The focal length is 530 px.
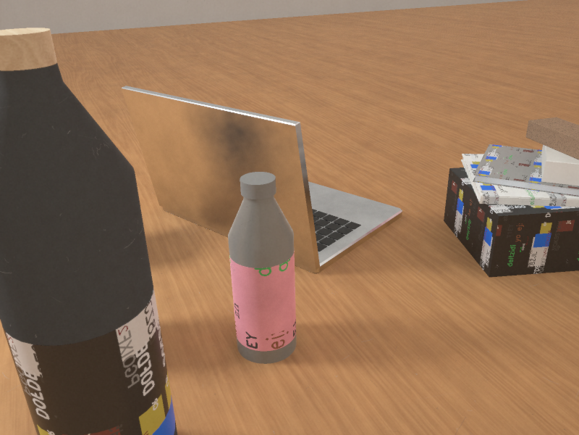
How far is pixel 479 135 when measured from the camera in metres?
1.108

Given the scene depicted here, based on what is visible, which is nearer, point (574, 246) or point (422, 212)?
point (574, 246)

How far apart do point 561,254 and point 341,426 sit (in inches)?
13.92

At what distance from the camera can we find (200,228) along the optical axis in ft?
2.467

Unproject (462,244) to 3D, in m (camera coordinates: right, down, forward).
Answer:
(0.225, 0.035, 0.689)

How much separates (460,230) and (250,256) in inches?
14.02

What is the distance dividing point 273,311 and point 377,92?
1.129 m

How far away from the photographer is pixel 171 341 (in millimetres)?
529

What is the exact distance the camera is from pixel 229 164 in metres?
0.633

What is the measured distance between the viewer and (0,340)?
53.8cm

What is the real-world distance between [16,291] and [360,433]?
279 mm

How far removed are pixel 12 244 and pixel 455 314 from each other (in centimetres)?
43.9

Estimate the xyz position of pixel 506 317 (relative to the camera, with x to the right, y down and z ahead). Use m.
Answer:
(0.226, 0.103, 0.551)

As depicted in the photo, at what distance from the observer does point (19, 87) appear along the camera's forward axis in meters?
0.255

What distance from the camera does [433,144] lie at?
106.0 cm

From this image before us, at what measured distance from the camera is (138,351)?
316mm

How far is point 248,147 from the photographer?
0.592m

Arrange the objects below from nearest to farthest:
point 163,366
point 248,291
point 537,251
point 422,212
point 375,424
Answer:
point 163,366 < point 375,424 < point 248,291 < point 537,251 < point 422,212

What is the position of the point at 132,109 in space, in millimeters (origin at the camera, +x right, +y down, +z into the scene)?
(-211, -145, 715)

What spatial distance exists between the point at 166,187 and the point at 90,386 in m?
0.487

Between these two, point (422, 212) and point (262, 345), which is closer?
point (262, 345)

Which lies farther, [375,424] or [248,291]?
[248,291]

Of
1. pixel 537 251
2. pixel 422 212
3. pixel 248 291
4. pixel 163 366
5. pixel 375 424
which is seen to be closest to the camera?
pixel 163 366
